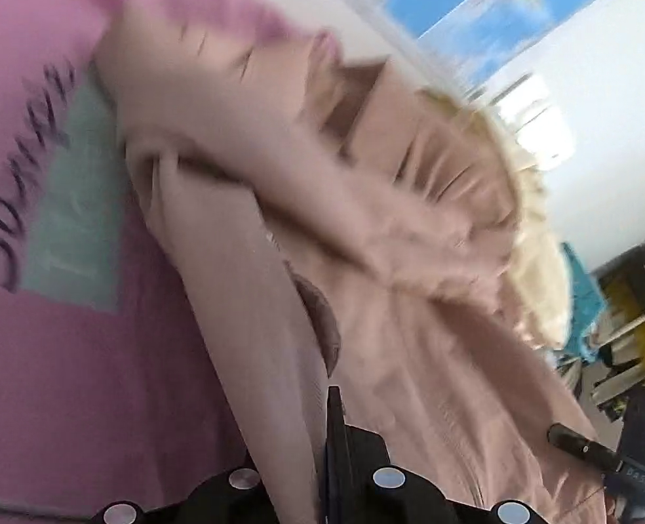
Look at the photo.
**Which sits closer to the camera, the spot at pixel (x=346, y=493) or the spot at pixel (x=546, y=323), in this frame?**
The spot at pixel (x=346, y=493) is nearer the lens.

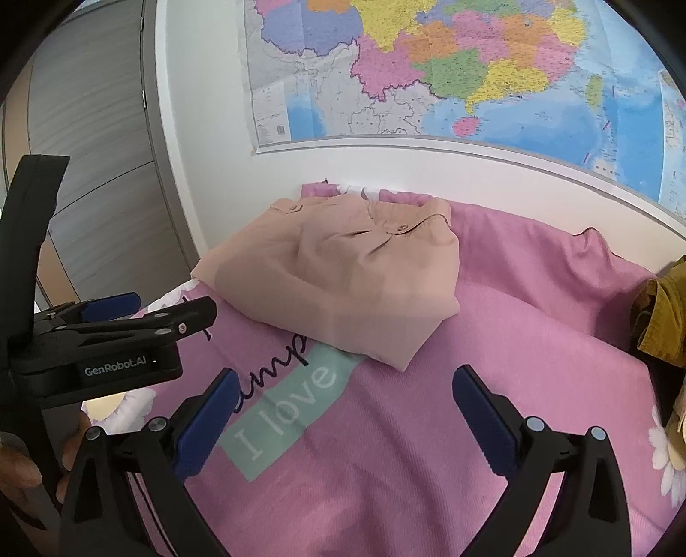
**Which sits closer to the camera, the spot at pixel (x=122, y=243) or the spot at pixel (x=377, y=327), in this frame?**
The spot at pixel (x=377, y=327) is nearer the lens.

